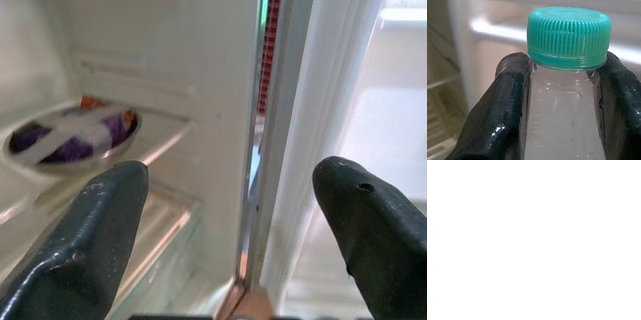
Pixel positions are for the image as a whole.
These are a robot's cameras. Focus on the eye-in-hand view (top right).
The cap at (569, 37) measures 30 mm across.
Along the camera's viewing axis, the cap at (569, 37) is 70 mm out.
